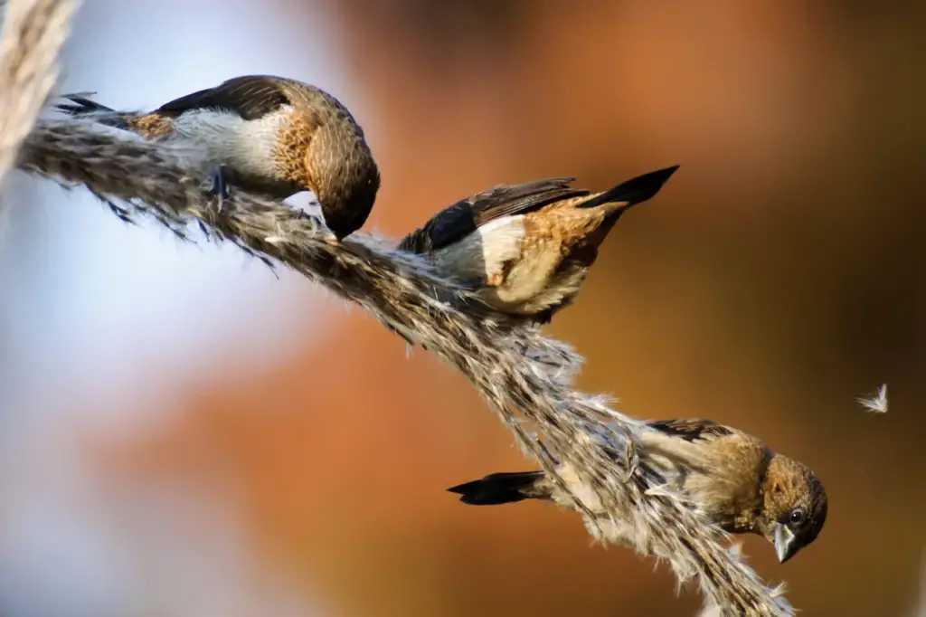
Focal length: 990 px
Judging from the image, the perching bird at <697, 476> is about 4.0 in long.
The perching bird at <697, 476> sits 10.2 in from the camera.
